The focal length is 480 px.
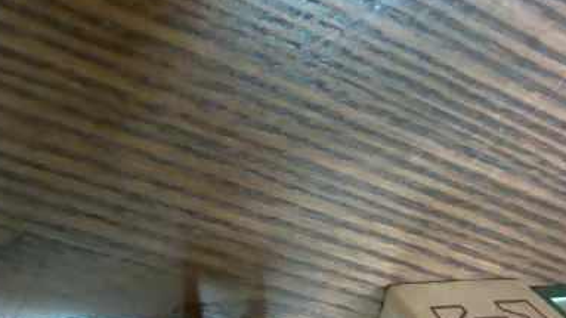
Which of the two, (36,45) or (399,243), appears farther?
(399,243)

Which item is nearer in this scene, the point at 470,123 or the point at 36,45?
the point at 36,45

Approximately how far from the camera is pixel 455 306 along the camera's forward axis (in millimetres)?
92

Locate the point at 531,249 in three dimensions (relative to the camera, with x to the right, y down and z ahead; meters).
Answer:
(0.049, 0.018, 0.102)

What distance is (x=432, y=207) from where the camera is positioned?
9.2cm

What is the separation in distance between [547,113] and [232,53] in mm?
56

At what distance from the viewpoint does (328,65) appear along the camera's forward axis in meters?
0.078

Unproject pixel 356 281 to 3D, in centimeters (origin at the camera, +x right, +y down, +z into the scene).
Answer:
(1.4, 2.4, 9.5)

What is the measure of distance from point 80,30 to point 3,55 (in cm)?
1.2

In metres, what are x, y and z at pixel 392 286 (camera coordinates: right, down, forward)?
(0.021, 0.025, 0.097)

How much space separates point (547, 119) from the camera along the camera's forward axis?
0.091 meters

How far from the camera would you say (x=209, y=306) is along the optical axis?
0.089 metres

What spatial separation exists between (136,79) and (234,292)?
4.3cm

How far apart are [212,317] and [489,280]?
0.187ft

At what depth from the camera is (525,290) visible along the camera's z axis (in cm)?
10.0

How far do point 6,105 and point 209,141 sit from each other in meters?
0.031

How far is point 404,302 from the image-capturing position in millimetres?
92

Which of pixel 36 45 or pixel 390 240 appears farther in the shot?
pixel 390 240

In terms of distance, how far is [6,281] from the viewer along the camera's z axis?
0.254ft

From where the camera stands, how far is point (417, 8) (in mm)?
78

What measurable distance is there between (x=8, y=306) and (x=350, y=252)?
0.064m
